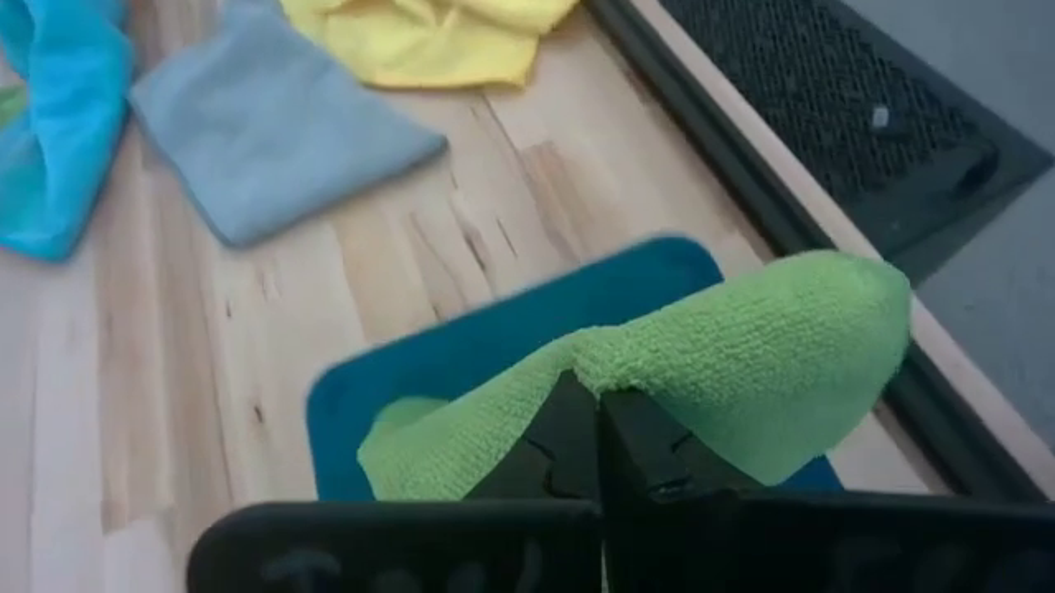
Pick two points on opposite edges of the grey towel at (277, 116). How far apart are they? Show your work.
Real size ~ 14.2 cm
Edge pixels: (182, 182), (345, 70)
Size in pixels = sqrt((345 - 182)**2 + (182 - 70)**2) = 198 px
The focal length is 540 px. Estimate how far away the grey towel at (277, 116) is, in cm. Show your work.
Distance = focal length * real size / size in pixels = 540 * 14.2 / 198 = 38.7 cm
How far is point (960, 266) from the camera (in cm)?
105.8
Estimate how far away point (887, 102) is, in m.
0.612
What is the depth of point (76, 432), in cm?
32.6
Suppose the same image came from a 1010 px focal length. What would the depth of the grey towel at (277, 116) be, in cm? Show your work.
Distance = focal length * real size / size in pixels = 1010 * 14.2 / 198 = 72.4 cm
